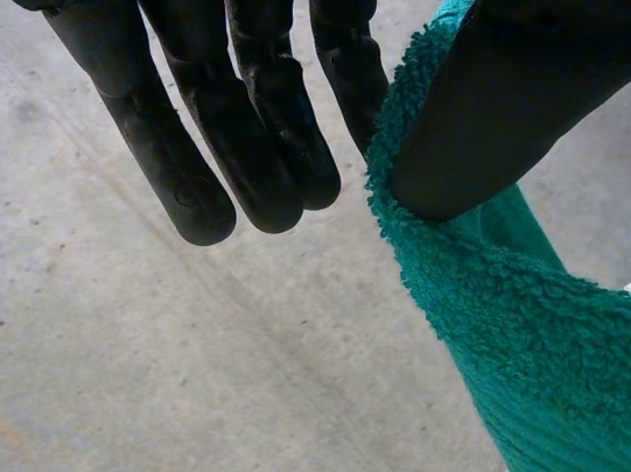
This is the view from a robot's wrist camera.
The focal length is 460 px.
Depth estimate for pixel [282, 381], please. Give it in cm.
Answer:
Close to 75.7cm.
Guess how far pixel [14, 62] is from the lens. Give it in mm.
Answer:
854mm or so.
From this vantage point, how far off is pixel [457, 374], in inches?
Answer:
It's roughly 32.5in from the lens.
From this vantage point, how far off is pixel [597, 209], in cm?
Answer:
105.0cm.
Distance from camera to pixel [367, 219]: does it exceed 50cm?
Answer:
Yes.
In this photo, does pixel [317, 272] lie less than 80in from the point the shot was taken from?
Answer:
Yes.
